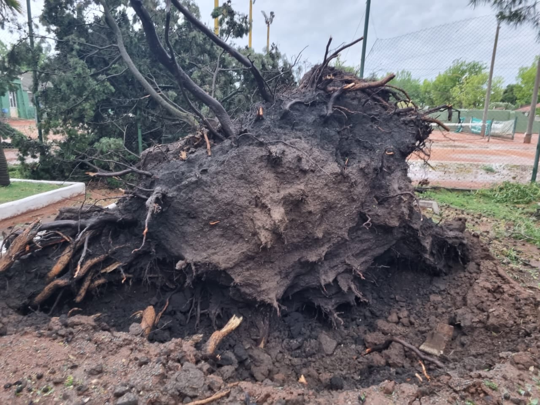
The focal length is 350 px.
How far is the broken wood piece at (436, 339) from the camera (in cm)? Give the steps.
Edges: (446, 323), (429, 354)
Actual size ≈ 30.5 cm
Size in pixels = √((446 − 429)² + (354 − 323)²) = 35 px
Distance from the camera = focal length × actual size ÷ size in pixels = 350 × 30.5 ÷ 35 = 305.0 cm
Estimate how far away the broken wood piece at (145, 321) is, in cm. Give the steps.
Edges: (137, 311), (147, 336)
Actual size ≈ 22.9 cm
Size in pixels = √((147 − 137)² + (336 − 311)²) = 27 px
Distance from the camera = focal length × actual size ÷ size in pixels = 350 × 22.9 ÷ 27 = 296.9 cm
